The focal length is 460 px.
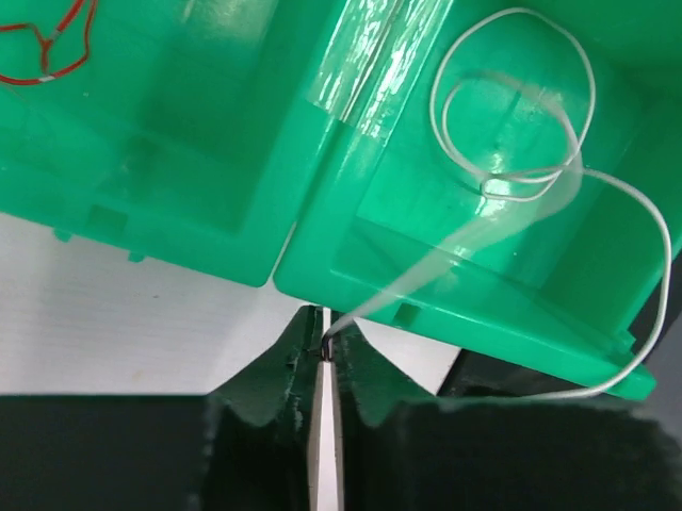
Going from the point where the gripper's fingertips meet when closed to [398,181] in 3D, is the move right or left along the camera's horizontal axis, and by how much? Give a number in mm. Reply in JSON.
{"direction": "right", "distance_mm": 27}

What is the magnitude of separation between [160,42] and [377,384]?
0.418 feet

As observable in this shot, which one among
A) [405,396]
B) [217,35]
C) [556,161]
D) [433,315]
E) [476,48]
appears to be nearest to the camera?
[405,396]

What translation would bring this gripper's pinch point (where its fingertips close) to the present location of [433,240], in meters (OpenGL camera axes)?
(0.044, 0.026, -0.053)

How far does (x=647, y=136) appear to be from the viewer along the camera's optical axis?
20.2cm

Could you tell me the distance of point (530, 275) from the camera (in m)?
0.222

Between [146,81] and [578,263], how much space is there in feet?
0.632

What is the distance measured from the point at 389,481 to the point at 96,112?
0.504ft

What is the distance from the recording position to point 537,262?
0.723 feet

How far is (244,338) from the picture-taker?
198 millimetres

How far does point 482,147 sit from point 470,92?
23 mm

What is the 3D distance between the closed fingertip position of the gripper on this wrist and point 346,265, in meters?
0.038

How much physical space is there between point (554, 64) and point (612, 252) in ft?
0.274

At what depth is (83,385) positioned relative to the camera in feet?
0.608

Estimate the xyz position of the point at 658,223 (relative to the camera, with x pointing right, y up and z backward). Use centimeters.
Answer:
(12.9, 1.3, -18.8)

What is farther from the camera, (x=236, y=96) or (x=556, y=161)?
(x=556, y=161)

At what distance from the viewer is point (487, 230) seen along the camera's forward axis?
0.207 metres

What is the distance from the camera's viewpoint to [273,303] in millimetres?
195

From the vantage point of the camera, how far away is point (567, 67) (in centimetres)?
18.8

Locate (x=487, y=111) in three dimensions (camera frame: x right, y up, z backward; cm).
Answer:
(5.8, 5.8, -18.5)

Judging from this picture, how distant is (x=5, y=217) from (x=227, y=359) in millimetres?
98

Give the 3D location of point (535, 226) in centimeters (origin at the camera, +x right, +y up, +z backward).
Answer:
(8.9, 1.3, -21.3)

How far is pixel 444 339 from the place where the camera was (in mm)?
122

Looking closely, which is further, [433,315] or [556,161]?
[556,161]

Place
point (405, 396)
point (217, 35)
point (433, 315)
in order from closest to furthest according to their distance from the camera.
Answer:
point (405, 396) < point (433, 315) < point (217, 35)

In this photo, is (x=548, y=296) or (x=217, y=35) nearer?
(x=217, y=35)

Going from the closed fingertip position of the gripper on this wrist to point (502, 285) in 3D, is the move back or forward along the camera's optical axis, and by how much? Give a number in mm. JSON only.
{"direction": "forward", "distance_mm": 47}
